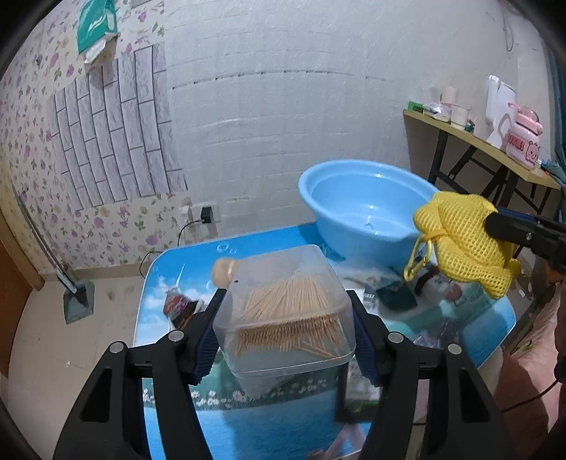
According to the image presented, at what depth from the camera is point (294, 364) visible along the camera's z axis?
0.077 m

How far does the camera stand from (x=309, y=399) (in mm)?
170

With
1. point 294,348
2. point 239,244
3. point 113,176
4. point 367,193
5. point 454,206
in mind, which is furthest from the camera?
point 113,176

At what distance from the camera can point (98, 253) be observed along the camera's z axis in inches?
34.04

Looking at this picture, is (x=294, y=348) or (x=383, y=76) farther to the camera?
(x=383, y=76)

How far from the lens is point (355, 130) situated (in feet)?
2.384

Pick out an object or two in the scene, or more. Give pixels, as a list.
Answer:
- clear plastic toothpick box (287,311)

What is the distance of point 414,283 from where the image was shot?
268 millimetres

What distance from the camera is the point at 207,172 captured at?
2.453 feet

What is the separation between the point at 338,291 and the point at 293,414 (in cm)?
16.1

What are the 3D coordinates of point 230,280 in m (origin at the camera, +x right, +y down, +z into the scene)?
(-0.064, 0.053, 0.250)

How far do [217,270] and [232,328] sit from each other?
0.190m

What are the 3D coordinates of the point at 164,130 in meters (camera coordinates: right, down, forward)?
(-0.419, -0.371, 0.611)

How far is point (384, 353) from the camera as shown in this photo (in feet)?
0.211

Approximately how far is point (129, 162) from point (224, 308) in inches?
33.60

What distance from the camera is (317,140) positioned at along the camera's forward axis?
0.739 meters

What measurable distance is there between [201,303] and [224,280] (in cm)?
4.2

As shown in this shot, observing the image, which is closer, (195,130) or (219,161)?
(195,130)
